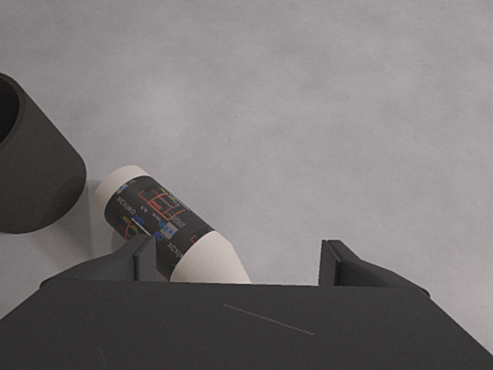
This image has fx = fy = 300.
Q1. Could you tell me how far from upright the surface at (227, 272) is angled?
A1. approx. 62 degrees

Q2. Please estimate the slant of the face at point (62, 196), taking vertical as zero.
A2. approx. 1 degree

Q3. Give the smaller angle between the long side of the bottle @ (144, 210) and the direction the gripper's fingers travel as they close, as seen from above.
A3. approx. 39 degrees

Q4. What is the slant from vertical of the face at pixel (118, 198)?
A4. approx. 73 degrees

